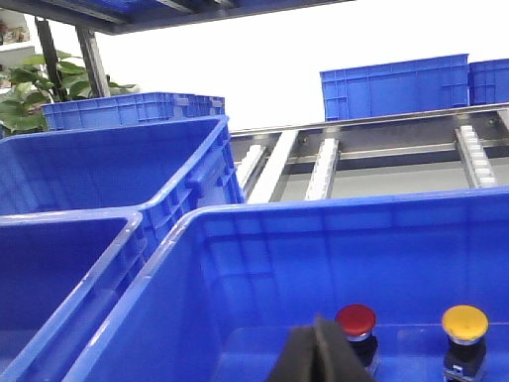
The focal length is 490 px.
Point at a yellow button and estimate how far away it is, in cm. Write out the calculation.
Pixel: (464, 322)
Edges: (442, 323), (488, 323)
Apparent span = 488 - 442 = 46 px
True span ≈ 3.9 cm
Depth = focal length * true span / apparent span = 490 * 3.9 / 46 = 41.5 cm
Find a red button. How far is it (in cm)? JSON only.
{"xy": [355, 320], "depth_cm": 45.6}
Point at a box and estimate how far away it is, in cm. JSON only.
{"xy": [408, 213], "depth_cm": 47.2}
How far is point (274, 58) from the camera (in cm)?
207.7
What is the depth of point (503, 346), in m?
0.500
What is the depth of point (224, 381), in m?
0.514
